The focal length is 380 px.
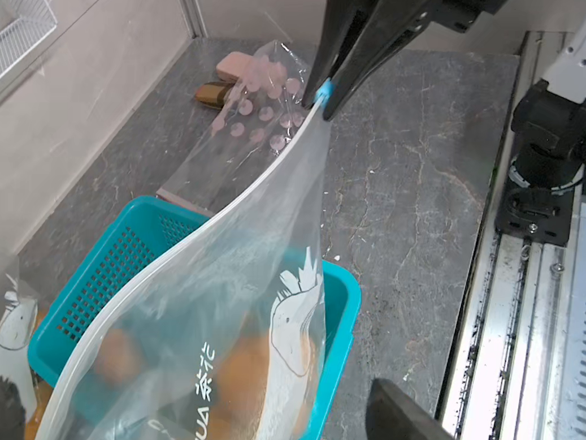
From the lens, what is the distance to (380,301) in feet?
1.773

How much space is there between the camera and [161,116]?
2.656 ft

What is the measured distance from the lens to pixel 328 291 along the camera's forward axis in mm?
466

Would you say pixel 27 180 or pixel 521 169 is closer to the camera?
pixel 521 169

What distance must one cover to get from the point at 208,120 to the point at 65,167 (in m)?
0.324

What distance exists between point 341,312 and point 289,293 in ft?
0.678

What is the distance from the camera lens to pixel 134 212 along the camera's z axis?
532mm

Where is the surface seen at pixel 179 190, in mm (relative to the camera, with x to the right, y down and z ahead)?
(-211, -51, 675)

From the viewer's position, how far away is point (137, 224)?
54.2cm

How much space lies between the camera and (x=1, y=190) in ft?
1.968

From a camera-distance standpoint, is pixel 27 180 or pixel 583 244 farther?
pixel 27 180

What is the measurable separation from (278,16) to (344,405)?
79.8cm

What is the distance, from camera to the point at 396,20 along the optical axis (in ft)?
0.609

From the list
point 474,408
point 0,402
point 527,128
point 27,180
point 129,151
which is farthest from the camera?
point 129,151

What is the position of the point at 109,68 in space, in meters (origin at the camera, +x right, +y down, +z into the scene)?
(-0.410, -0.321, 0.765)

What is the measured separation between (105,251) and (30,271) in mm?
243

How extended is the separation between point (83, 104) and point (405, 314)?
0.699 meters

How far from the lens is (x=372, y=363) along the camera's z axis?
1.638 ft

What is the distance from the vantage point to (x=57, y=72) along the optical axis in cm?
65.0

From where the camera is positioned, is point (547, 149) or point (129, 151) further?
point (129, 151)

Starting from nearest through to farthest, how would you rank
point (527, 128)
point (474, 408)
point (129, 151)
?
point (474, 408) → point (527, 128) → point (129, 151)

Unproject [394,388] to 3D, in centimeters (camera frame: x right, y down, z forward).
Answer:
(2.2, 3.7, 10.1)

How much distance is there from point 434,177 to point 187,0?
74.0cm
